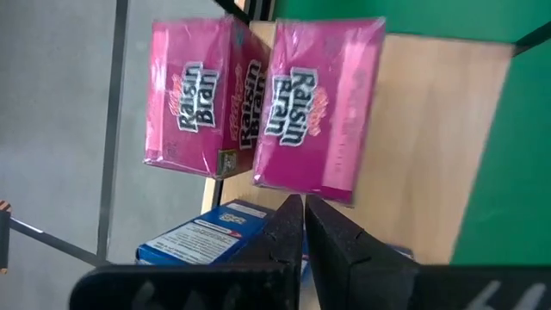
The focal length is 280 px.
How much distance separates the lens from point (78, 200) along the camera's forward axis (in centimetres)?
154.6

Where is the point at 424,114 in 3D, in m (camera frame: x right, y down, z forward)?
(0.108, -0.032, 0.204)

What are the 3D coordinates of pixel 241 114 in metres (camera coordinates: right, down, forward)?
(-0.018, -0.022, 0.141)

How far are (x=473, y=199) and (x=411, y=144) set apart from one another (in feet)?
0.282

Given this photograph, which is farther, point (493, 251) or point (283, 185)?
point (493, 251)

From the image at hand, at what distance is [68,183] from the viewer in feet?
5.111

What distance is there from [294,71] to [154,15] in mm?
1425

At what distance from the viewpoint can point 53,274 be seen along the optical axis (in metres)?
1.678

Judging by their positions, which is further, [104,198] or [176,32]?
[104,198]

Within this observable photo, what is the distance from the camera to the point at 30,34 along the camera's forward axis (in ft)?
5.016

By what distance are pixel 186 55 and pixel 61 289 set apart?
2.172 metres

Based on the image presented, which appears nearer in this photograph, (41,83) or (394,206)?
(394,206)

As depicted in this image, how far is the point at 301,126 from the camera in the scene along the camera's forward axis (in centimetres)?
11.5

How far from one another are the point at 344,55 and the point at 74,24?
1.815 metres

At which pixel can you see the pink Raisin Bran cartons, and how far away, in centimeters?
(268,108), 11.9 centimeters

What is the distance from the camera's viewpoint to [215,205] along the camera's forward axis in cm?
29.7

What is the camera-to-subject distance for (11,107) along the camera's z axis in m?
1.644

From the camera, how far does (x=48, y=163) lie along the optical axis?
5.224ft
